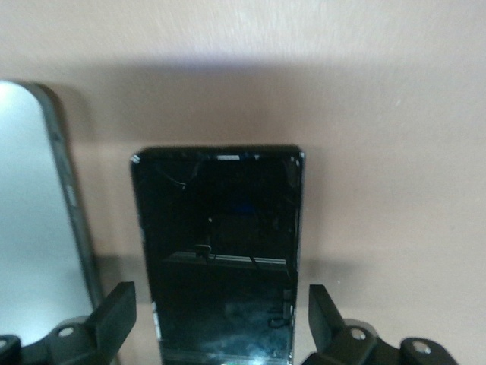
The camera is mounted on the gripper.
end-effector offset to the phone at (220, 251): 0 mm to the left, 34 mm up, 31 mm back
